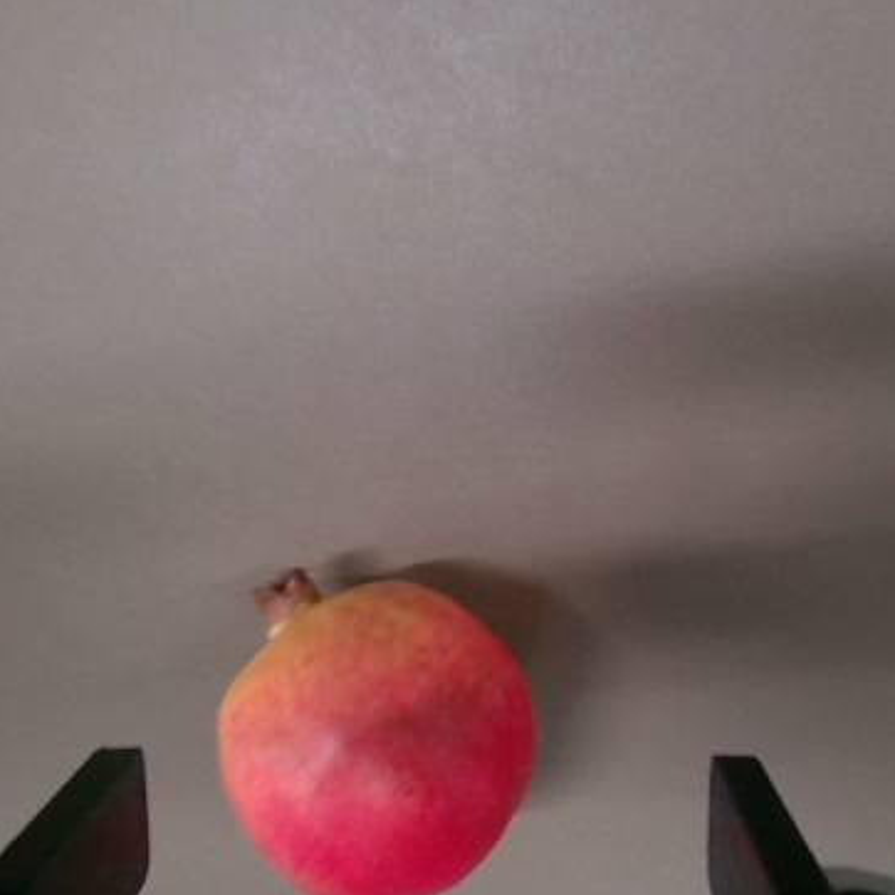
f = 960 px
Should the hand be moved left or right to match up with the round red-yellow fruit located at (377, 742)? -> Left
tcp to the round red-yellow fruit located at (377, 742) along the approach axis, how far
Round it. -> Approx. 2 in
